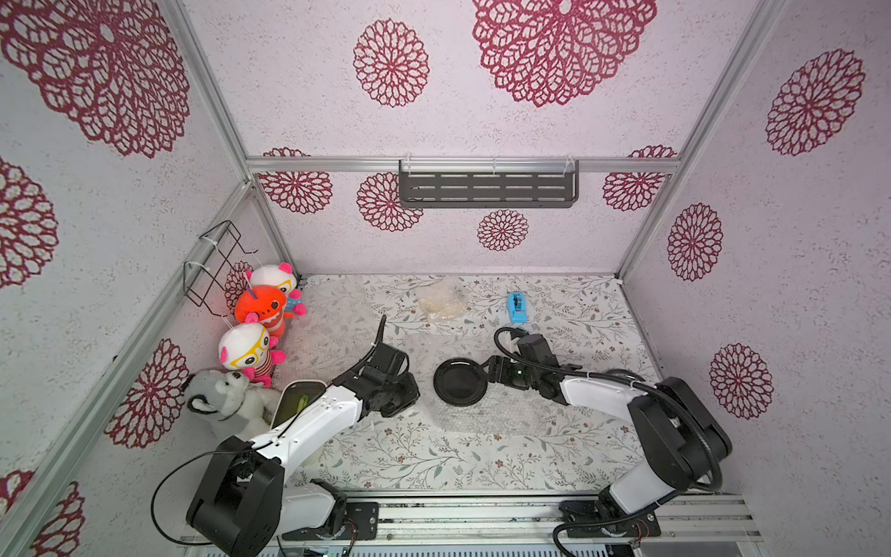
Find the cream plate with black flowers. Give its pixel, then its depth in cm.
(441, 298), 111.7 cm
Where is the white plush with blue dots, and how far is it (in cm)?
(281, 276), 95.9 cm
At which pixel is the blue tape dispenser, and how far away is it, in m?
(518, 302), 1.106 m
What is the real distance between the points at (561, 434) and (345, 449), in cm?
54.8
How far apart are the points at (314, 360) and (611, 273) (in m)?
1.083
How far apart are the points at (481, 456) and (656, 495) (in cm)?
38.9
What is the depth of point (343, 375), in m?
0.632
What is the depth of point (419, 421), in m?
0.904
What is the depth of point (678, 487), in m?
0.471
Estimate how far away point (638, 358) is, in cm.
103.0
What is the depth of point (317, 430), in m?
0.507
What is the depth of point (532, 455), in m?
0.849
